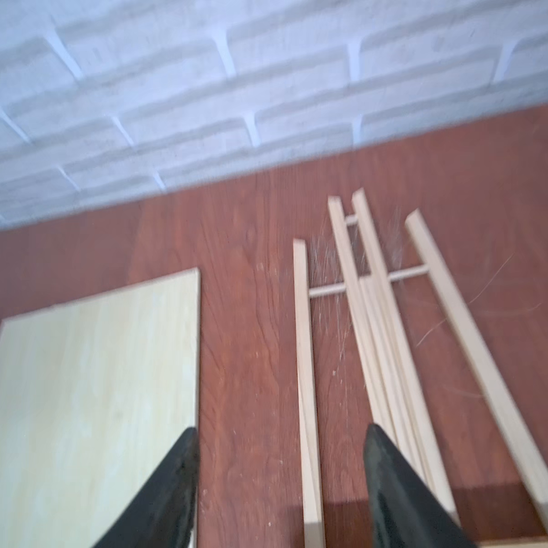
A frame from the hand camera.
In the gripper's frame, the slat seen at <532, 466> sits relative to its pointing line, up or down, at 13.1 cm down.
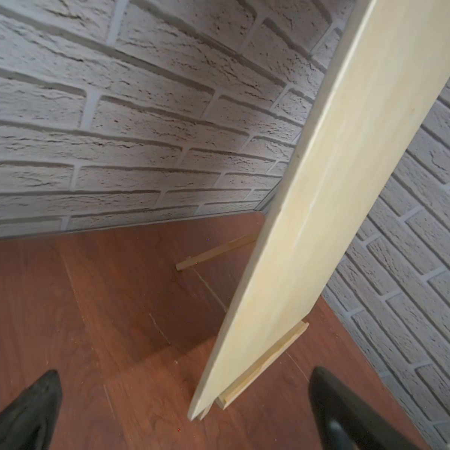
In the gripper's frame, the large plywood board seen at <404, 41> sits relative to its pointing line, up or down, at 11.6 cm up.
